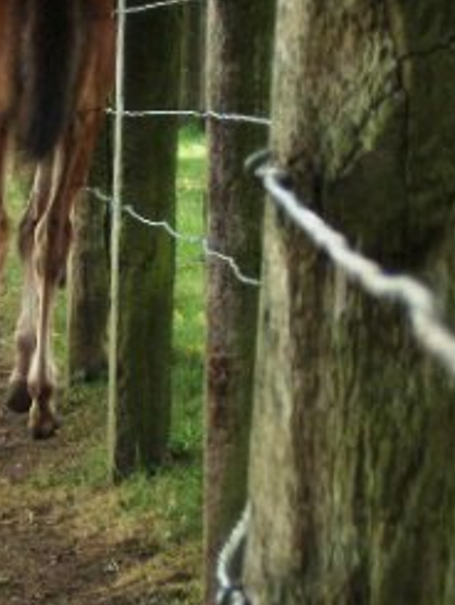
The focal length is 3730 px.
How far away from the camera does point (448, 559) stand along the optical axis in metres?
3.92

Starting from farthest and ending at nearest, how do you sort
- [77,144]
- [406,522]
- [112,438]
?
[77,144], [112,438], [406,522]

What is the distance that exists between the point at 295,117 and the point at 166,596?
21.0ft

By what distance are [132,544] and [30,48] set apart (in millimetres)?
3947

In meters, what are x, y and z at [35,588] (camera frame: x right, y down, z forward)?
(-0.59, 0.88, 11.41)

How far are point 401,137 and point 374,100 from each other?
71 millimetres

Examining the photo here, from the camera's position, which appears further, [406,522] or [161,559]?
[161,559]

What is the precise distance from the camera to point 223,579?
15.1 feet

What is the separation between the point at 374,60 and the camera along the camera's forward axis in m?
4.08

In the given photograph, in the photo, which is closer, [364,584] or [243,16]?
[364,584]

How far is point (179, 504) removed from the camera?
12026 mm

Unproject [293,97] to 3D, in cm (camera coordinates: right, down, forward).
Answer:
(8, -24, 428)

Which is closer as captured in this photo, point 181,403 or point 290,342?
point 290,342

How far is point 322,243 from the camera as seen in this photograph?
370 cm

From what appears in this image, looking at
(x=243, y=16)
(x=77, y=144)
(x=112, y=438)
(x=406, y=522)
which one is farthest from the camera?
(x=77, y=144)

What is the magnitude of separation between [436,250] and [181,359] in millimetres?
12325

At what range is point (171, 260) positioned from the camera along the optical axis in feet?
43.9

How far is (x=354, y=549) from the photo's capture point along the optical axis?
3959 mm

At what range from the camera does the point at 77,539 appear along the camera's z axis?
12321mm

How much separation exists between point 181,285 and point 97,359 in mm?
3674

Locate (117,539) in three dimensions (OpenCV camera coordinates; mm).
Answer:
(-354, 763, 12006)

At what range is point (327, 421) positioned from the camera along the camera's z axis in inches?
159

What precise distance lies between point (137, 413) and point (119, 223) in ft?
2.63
